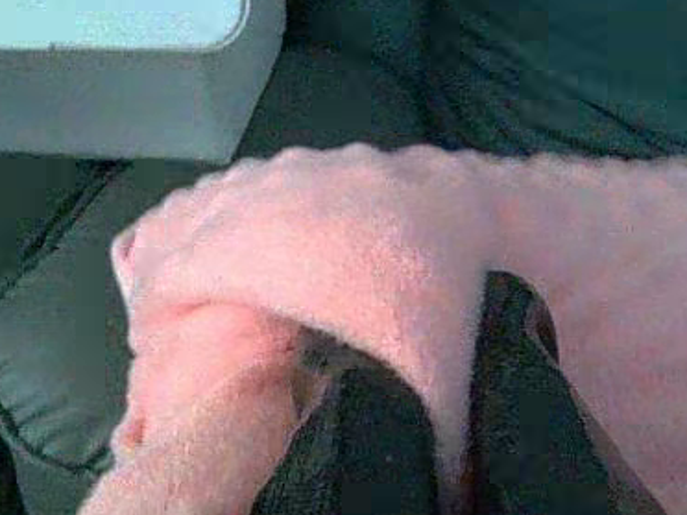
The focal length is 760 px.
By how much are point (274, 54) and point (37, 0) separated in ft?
1.18

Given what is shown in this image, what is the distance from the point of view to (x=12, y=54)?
521 millimetres

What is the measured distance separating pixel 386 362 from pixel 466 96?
30.42 inches

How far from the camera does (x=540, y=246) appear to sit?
118mm

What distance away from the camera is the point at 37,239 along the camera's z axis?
52.5cm

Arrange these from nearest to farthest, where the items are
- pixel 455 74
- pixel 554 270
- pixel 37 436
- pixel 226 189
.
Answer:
pixel 554 270, pixel 226 189, pixel 37 436, pixel 455 74

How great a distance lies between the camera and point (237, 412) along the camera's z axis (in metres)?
0.09

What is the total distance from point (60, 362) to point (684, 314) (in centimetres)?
38.8

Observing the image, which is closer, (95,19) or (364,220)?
(364,220)

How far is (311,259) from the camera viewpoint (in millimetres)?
95

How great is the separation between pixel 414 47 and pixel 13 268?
0.53m

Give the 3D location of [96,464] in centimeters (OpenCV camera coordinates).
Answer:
(-13.2, 11.1, 40.1)

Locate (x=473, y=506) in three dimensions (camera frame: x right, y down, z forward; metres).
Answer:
(0.011, 0.022, 0.064)

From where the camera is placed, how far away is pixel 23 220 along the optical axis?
0.54 metres

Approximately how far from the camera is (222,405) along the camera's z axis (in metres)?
0.09

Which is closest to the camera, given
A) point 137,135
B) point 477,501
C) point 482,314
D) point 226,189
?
point 477,501

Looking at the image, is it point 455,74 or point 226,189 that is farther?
point 455,74

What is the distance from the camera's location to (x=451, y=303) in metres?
0.08

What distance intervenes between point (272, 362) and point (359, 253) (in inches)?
0.78

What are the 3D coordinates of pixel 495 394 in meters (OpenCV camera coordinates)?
(0.014, 0.013, 0.069)

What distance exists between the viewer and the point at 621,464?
0.211ft

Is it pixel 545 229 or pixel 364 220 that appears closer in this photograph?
pixel 364 220
